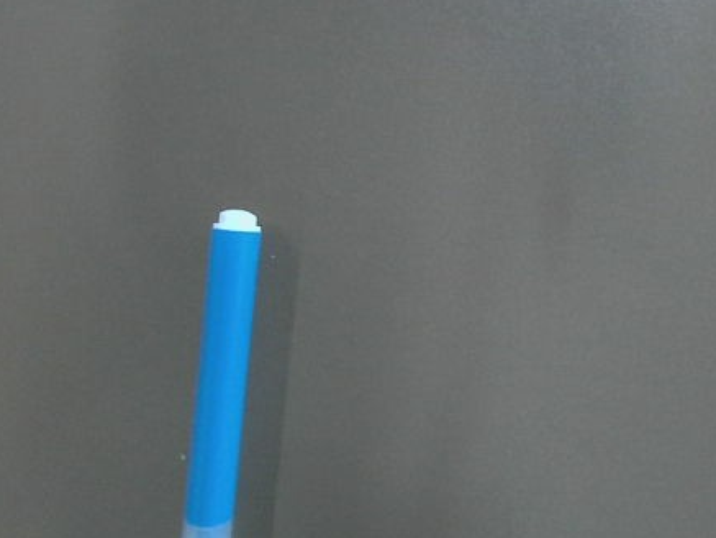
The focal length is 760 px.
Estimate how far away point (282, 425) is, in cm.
24.7
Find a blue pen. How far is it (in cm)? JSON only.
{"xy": [236, 232], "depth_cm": 23.5}
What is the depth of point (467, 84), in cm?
25.2
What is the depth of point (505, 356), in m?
0.248
